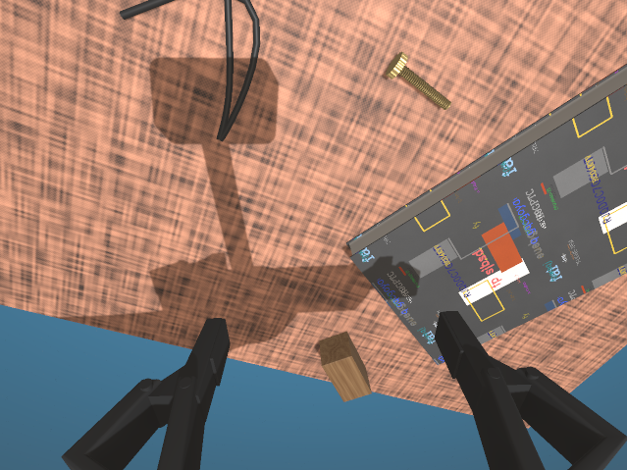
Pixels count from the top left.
Query: Which one is deeper in the image, the book at <511, 225> or the bolt at <415, 80>?
Result: The book
Query: Which one is deeper in the image, pixel <558, 238> or the block at <344, 367>?
Result: The block at <344, 367>
Query: Which one is deeper in the image, pixel <18, 316> or pixel <247, 264>?
Result: Pixel <18, 316>
Query: Which one is deeper in the image, pixel <278, 460> or pixel <183, 86>?
Result: Pixel <278, 460>
Query: Which one is deeper in the image, pixel <257, 126> or pixel <26, 440>?
Result: Pixel <26, 440>
